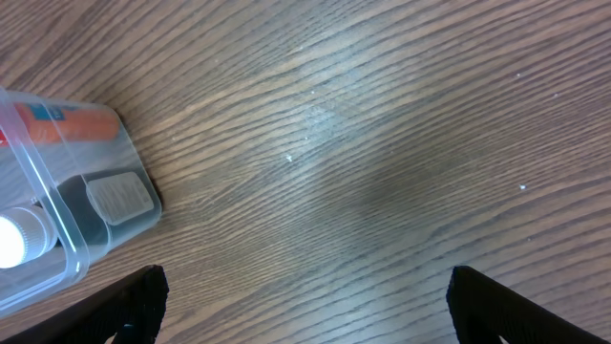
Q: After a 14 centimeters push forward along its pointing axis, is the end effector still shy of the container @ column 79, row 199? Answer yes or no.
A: No.
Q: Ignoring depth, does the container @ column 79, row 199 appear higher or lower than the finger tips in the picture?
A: Higher.
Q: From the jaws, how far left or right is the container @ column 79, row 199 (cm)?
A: 14 centimeters left.
